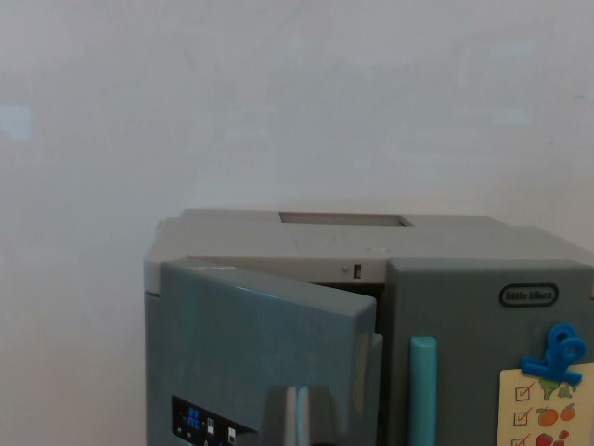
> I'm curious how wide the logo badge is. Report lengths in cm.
Around 1.8cm
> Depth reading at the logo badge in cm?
Around 42.8cm
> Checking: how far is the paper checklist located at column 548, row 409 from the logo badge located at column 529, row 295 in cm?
Around 9.1cm
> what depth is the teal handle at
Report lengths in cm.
Around 42.5cm
